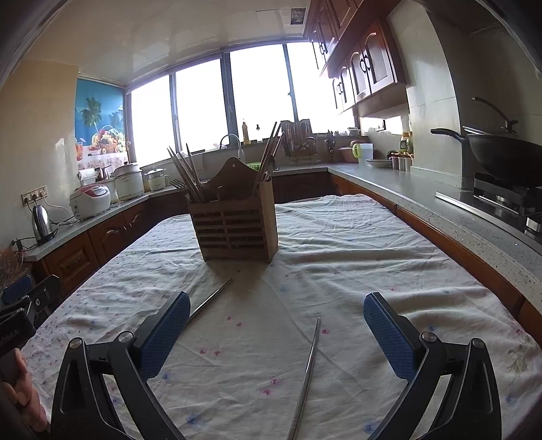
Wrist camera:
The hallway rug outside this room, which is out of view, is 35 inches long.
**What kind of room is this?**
A kitchen

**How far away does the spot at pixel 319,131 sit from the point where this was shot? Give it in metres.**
1.823

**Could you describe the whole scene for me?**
A slatted wooden holder full of thin sticks stands on a wrinkled pale cloth, with two more sticks lying loose in front of it. Counters with appliances, wooden cabinets and bright windows surround it, and a large dark pan sits on a stove to the right. Black gripper parts with blue-grey pads reach in from the bottom of the picture.

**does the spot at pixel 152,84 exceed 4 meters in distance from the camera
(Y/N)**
N.

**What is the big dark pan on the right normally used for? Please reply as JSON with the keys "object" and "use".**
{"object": "dark pan", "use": "cooking or frying food"}

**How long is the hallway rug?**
The hallway rug is 35 inches long.

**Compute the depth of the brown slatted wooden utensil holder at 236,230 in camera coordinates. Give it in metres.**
0.336

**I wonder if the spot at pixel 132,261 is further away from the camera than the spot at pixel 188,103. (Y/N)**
N.

